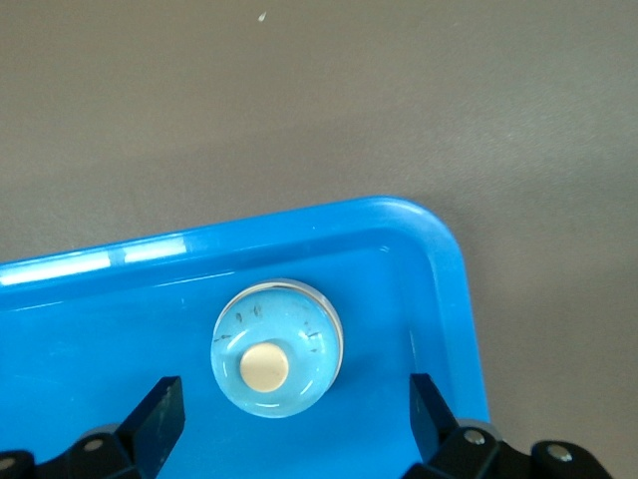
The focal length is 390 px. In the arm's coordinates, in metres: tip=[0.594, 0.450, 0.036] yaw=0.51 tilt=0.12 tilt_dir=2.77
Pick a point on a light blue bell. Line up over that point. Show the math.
Light blue bell: pixel (277, 345)
Spot straight below the gripper: (296, 381)
Error right in the picture ≈ -0.006 m
Error up in the picture ≈ 0.017 m
Picture right, in the arm's axes = (cos(yaw), sin(yaw)) = (cos(0.51), sin(0.51)) = (0.873, 0.488)
Picture up, in the arm's axes = (-sin(yaw), cos(yaw)) = (-0.488, 0.873)
Move = error right × picture right + error up × picture up = -0.006 × (0.873, 0.488) + 0.017 × (-0.488, 0.873) = (-0.014, 0.012) m
New position = tip + move = (0.594, 0.450) + (-0.014, 0.012) = (0.580, 0.462) m
Length of the move = √((-0.014)² + 0.012²) = 0.018 m
Lined up before the move (within 0.02 m)? 0.018 < 0.02, so yes
